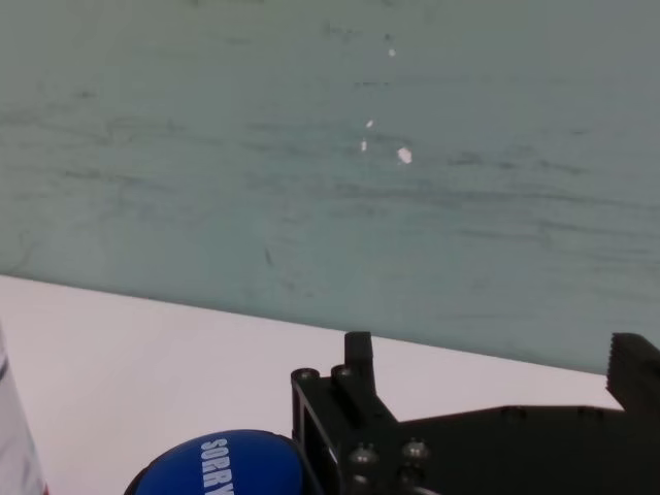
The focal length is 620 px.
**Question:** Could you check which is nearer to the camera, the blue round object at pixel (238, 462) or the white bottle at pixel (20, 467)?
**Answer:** Looking at the blue round object at pixel (238, 462) and the white bottle at pixel (20, 467), the camera sits closer to the white bottle.

